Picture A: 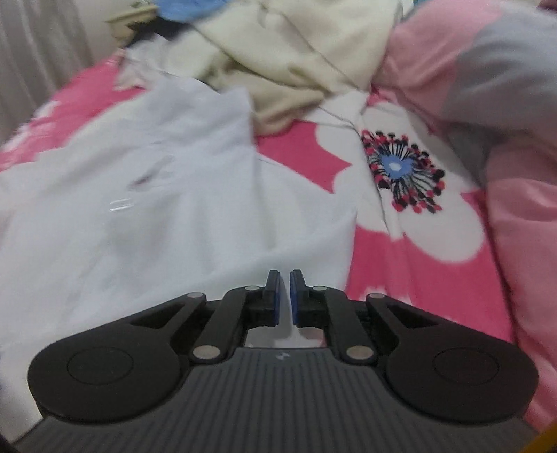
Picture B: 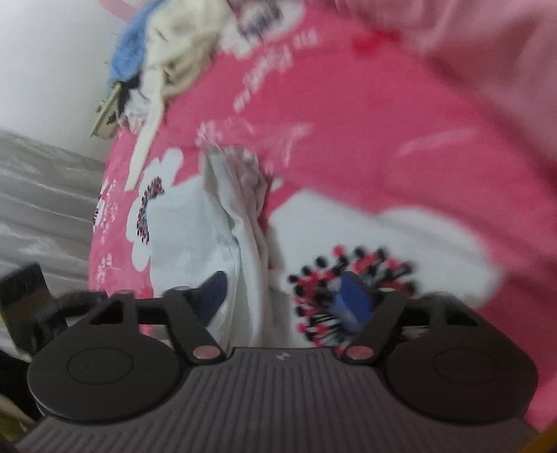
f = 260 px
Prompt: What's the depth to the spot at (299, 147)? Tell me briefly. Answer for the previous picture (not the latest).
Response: 0.272m or so.

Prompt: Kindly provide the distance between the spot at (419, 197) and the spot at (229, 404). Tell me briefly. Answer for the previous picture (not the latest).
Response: Approximately 0.243m.

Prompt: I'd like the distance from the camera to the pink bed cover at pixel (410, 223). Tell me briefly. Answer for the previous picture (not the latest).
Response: It's roughly 0.211m from the lens.

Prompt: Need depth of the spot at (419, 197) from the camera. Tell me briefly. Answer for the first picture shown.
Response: Around 0.229m.

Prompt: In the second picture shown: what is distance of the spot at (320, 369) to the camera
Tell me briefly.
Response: Somewhere near 0.048m.

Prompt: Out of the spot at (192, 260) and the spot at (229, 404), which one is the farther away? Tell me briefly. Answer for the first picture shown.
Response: That would be the spot at (192, 260).

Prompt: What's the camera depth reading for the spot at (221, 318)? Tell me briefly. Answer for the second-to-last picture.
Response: Estimated at 0.070m.

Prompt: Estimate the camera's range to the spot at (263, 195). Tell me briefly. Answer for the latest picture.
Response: It's about 0.270m away.

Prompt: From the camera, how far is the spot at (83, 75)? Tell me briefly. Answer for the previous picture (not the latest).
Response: The depth is 0.472m.

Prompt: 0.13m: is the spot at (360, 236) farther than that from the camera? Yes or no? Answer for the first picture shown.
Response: Yes

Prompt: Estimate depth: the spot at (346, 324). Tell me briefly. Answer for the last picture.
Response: It's roughly 0.187m from the lens.

